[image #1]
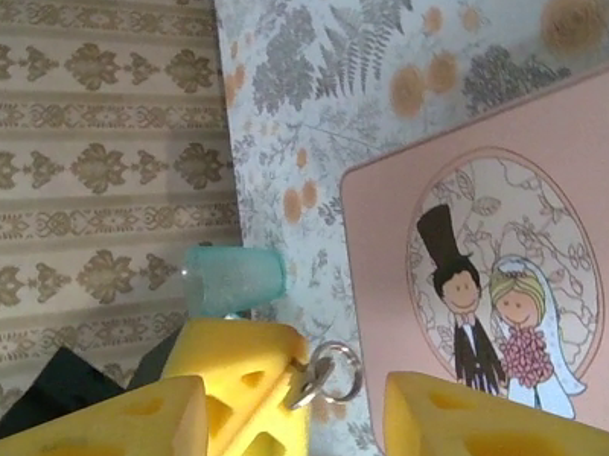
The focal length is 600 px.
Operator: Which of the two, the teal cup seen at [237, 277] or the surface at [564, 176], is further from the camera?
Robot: The teal cup seen at [237, 277] is farther.
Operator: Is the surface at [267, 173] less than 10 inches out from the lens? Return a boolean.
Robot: False
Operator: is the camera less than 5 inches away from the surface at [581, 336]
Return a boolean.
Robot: False
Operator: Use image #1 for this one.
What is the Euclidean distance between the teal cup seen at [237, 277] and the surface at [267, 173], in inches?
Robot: The distance is about 5.1 inches.
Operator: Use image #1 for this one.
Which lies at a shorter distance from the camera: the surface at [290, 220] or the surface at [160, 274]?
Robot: Looks like the surface at [290, 220].
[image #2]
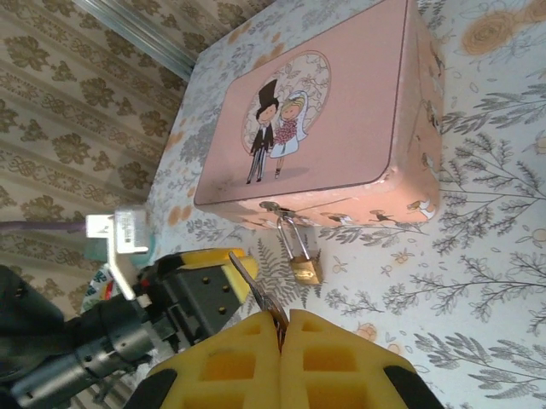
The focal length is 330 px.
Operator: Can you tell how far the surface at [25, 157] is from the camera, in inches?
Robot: 24.8 inches, roughly.
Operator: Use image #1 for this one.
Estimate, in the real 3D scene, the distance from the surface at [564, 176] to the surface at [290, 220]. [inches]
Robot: That's roughly 16.4 inches.
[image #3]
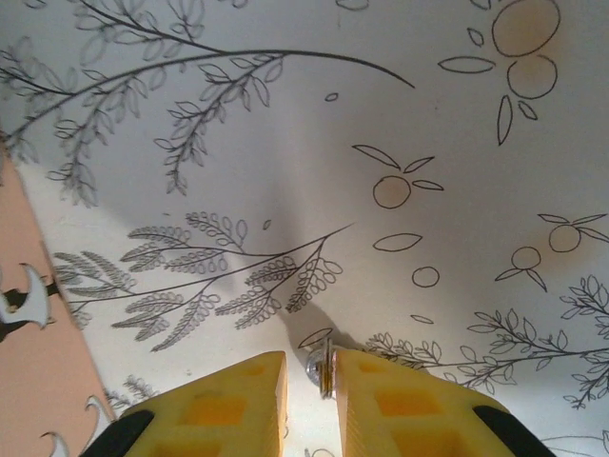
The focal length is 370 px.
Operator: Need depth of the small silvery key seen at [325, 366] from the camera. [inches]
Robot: Somewhere near 3.9 inches.
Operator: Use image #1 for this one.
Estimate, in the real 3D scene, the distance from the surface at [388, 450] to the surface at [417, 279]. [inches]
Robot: 9.3 inches or so.
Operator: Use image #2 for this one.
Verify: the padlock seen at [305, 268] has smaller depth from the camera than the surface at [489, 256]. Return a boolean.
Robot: False
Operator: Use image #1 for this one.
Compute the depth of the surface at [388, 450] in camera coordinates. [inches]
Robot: I'd estimate 3.7 inches.
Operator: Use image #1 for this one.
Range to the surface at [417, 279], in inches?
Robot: About 12.8 inches.
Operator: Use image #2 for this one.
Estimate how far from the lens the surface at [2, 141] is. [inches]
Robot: Depth: 23.9 inches.
